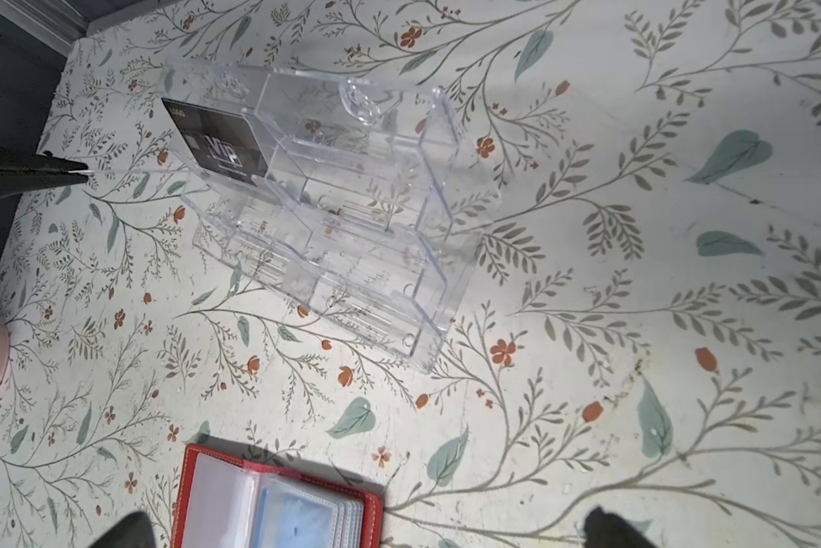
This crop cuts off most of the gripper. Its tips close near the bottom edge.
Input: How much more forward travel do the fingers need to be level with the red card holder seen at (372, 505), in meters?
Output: 0.105 m.
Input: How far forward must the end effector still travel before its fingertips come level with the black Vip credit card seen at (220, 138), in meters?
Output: 0.210 m.
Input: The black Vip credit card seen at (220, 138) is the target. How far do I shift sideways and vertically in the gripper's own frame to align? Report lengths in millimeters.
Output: Left 97 mm, up 45 mm.
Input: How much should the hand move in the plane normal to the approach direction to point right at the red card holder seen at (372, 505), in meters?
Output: Left 0.004 m, down 0.118 m.
